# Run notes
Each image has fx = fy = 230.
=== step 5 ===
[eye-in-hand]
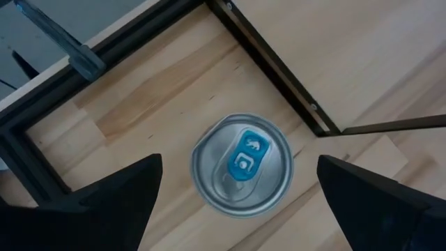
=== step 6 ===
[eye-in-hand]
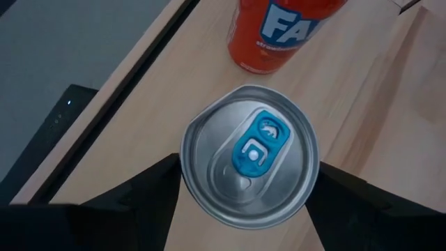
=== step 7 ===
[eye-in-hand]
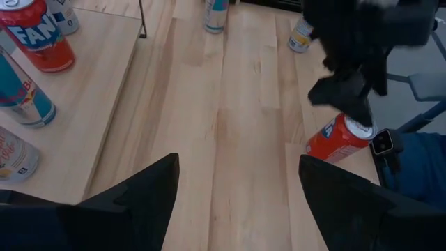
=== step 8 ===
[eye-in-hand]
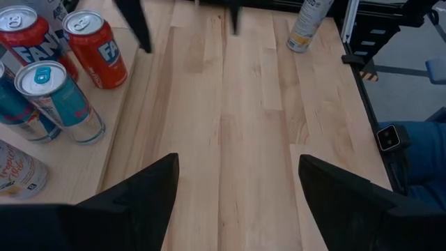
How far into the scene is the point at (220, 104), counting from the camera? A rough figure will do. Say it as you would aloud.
Four hundred eighty-three millimetres
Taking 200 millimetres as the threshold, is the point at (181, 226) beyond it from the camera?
Yes
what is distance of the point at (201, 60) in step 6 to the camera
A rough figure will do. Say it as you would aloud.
Two hundred twenty-two millimetres
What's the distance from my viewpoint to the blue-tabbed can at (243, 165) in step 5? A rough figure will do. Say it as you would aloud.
One hundred eleven millimetres
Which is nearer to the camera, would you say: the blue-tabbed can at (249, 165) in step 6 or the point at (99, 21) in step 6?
The blue-tabbed can at (249, 165) in step 6
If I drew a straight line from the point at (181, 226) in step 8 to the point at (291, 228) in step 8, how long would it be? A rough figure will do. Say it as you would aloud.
One hundred eighty-three millimetres
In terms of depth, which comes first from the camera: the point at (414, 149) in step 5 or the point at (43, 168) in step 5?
The point at (43, 168) in step 5
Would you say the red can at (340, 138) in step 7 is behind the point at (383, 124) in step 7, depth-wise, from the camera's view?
No
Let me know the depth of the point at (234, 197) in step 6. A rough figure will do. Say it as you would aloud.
Eighty-two millimetres
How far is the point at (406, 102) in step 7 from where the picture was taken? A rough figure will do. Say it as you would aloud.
One thousand seven hundred seventy millimetres
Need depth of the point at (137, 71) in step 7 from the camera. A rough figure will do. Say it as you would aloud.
Four hundred seventy-nine millimetres
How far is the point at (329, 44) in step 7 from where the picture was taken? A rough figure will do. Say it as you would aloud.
Two hundred eighty-four millimetres
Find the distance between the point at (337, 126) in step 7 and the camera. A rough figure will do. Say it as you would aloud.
Three hundred sixty-one millimetres
